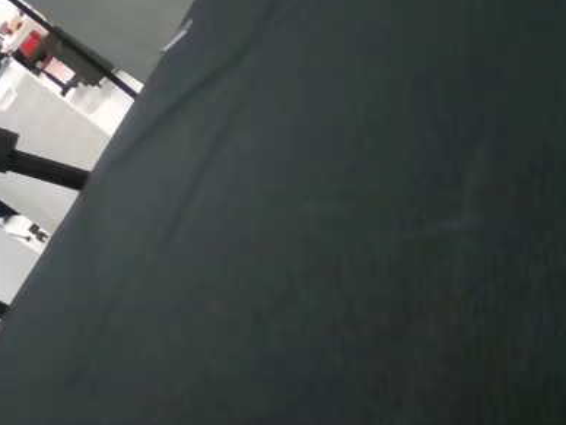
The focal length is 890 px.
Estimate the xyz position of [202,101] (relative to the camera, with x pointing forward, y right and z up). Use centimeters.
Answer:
(59.3, -5.4, 7.4)

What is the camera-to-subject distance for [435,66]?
33.3 cm

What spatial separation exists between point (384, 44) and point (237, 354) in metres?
0.157

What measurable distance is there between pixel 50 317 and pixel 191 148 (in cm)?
13.9

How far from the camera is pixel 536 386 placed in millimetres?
190

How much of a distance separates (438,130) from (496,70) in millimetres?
26

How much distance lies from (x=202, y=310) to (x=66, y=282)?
0.242 meters

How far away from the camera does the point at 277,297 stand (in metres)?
0.315

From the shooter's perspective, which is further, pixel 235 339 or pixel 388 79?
pixel 388 79

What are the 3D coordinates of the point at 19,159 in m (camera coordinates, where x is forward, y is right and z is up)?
(0.769, -0.228, 0.046)

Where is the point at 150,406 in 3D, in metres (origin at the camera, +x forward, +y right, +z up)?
(0.343, -0.051, -0.075)

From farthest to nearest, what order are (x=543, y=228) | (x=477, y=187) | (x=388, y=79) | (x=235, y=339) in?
(x=388, y=79)
(x=235, y=339)
(x=477, y=187)
(x=543, y=228)

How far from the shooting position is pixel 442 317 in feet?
0.759

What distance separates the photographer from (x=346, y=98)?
0.385 meters

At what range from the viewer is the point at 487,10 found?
0.328 metres

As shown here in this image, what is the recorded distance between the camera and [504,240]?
232 millimetres

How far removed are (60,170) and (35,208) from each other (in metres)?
2.351

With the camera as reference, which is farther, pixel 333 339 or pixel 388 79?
pixel 388 79

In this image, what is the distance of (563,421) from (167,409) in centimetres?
18.3

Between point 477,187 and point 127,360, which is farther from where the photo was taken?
point 127,360

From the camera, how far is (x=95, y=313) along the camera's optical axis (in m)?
0.482

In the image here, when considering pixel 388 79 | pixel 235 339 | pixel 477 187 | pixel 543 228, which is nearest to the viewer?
pixel 543 228

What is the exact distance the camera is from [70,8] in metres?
2.421
